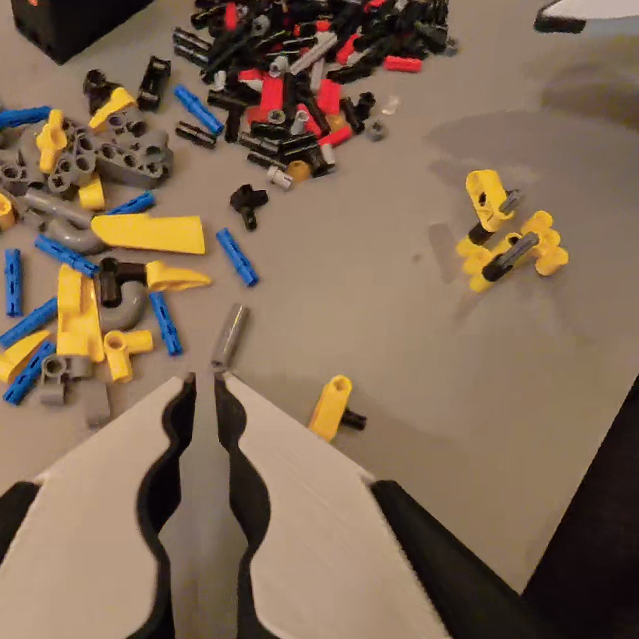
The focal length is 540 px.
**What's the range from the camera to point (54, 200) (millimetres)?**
Point (54, 200) sits about 186 millimetres away.

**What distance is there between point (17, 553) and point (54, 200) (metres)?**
Best guess: 0.147 metres.

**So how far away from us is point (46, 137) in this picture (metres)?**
0.189 metres.

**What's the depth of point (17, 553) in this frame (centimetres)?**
6.8 centimetres from the camera.

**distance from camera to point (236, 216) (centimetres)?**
21.7 centimetres or so.

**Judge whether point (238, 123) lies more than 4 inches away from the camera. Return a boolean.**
true

